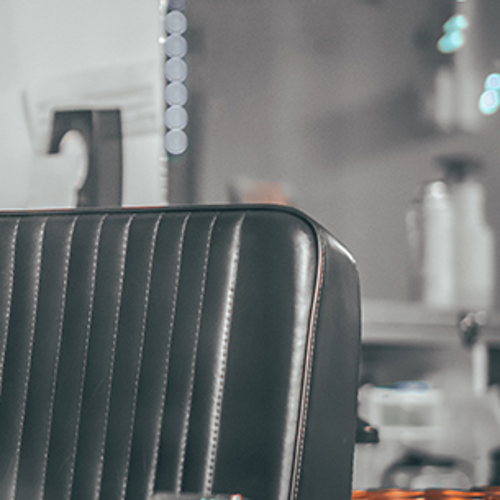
Going by depth from the camera, is the white bottle on shelf @ (471, 235) the nearer one relative to point (133, 268)? Write 1 for yes and 0 for no.
0
Please report how much more distance separates the camera from point (400, 248) than from point (266, 305). Answer in a sentence.
The offset in depth of point (400, 248) relative to point (266, 305) is 82 cm.
How far away does point (192, 23) sit from the point where this was shot? Answer in a sentence.
Looking through the camera, point (192, 23) is about 262 cm away.
